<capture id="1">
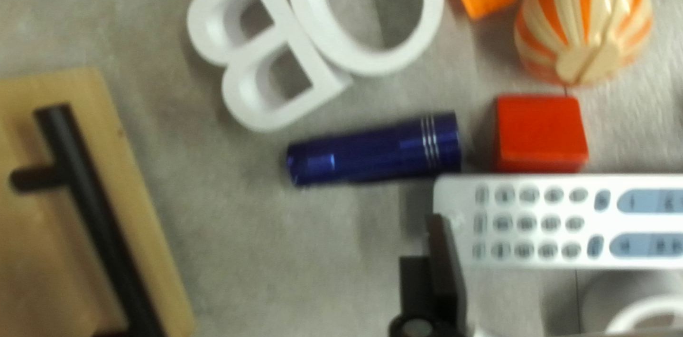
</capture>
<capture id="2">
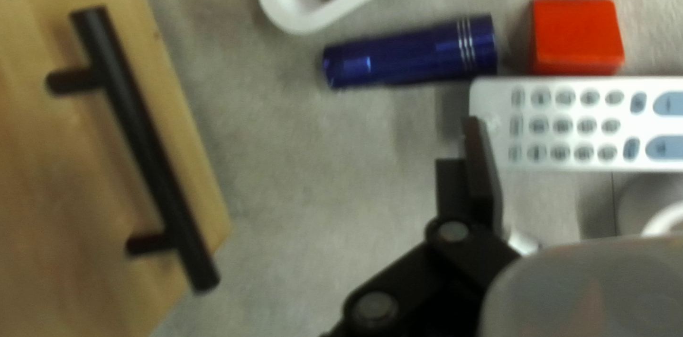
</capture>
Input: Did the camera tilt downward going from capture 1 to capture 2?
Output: yes
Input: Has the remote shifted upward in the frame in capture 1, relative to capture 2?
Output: no
